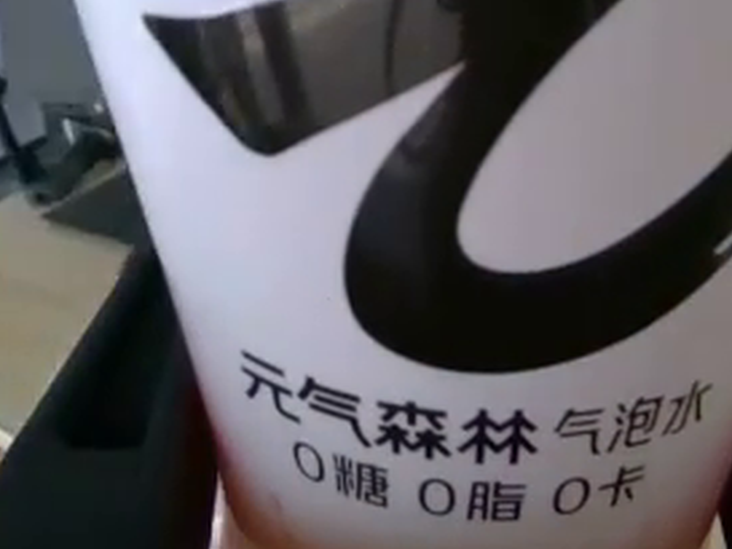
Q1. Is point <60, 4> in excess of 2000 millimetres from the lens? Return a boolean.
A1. false

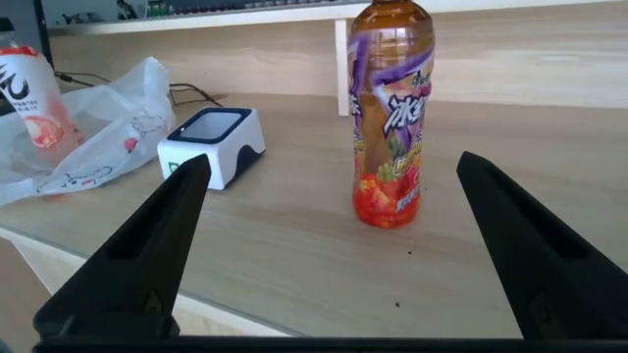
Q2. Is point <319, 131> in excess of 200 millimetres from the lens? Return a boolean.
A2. true

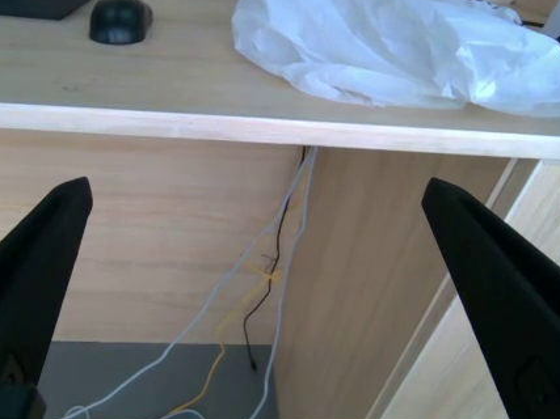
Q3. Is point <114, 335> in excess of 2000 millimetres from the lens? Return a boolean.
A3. false

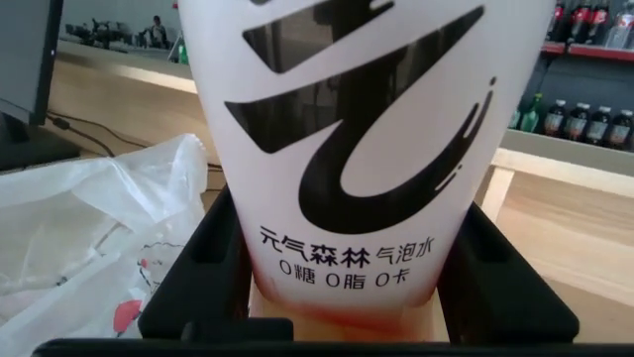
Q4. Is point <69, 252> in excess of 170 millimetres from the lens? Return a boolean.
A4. true

